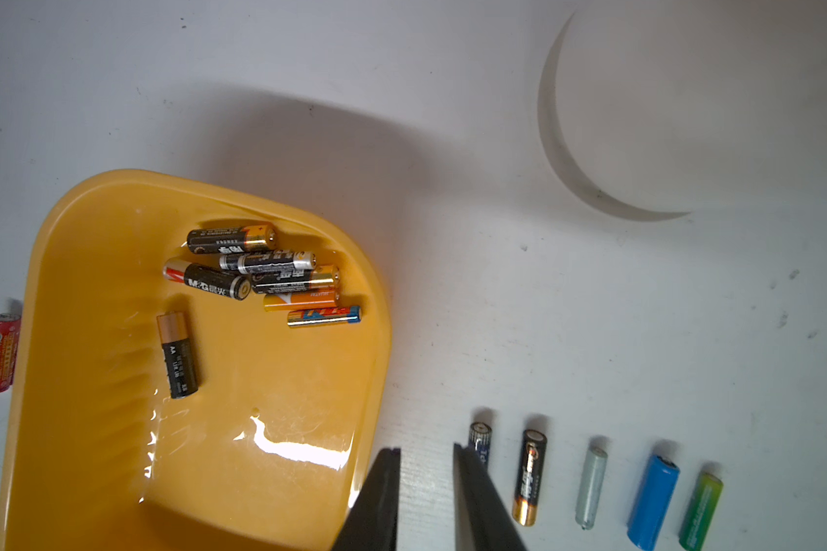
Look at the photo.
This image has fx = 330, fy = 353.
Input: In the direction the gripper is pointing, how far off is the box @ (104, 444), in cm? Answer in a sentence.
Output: Only counting the approach direction, the box @ (104, 444) is forward of the fingertip plane by 6.6 cm.
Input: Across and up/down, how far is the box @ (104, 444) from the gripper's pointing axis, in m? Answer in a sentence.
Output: In the tool frame, pointing the fingers straight at the box @ (104, 444) calls for a shift of 0.184 m left and 0.077 m down.
